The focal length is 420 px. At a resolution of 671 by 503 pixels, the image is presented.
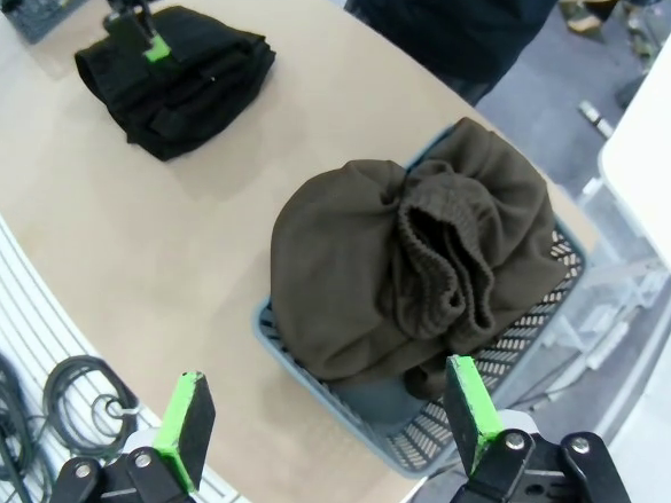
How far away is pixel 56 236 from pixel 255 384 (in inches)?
13.19

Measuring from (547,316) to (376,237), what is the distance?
7.86 inches

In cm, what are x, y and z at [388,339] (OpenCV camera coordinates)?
(5.2, 8.8, 40.8)

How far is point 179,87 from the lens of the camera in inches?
17.43

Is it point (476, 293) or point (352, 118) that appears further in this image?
point (352, 118)

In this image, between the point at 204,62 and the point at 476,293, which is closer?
the point at 476,293

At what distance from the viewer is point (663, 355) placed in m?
1.393

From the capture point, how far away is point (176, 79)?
0.438 metres

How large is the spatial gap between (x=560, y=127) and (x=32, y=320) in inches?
77.06

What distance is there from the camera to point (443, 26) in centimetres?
61.4

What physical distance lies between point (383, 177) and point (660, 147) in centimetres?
65.0

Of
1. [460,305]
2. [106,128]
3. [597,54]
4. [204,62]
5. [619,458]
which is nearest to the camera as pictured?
[460,305]

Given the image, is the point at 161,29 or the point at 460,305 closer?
the point at 460,305

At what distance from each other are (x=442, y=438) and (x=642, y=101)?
756 millimetres

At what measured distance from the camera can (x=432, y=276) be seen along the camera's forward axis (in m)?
0.357

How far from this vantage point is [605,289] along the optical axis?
1.449 metres

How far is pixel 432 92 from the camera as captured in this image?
568mm

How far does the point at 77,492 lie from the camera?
7.2 cm

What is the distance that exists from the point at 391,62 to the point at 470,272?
0.375 meters

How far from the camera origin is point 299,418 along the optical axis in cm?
46.1

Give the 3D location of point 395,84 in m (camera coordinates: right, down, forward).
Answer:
(0.084, -0.241, 0.564)

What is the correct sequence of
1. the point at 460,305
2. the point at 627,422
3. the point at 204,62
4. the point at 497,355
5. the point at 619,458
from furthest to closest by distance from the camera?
the point at 627,422
the point at 619,458
the point at 204,62
the point at 497,355
the point at 460,305

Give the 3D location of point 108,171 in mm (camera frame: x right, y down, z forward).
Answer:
(-308, -110, 503)
